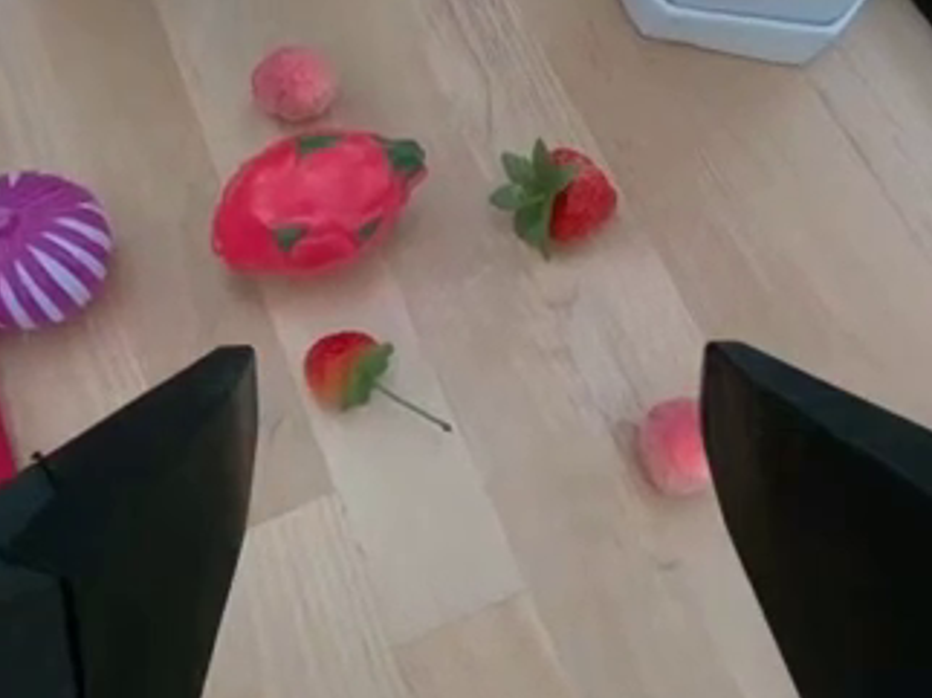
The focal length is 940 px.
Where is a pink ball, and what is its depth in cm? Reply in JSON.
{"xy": [296, 76], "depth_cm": 35.0}
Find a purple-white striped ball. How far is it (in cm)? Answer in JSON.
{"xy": [24, 244], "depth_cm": 29.9}
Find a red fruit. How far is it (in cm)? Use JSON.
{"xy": [560, 198], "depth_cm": 32.8}
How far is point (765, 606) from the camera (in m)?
0.091
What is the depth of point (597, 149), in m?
0.365
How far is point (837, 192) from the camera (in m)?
0.359
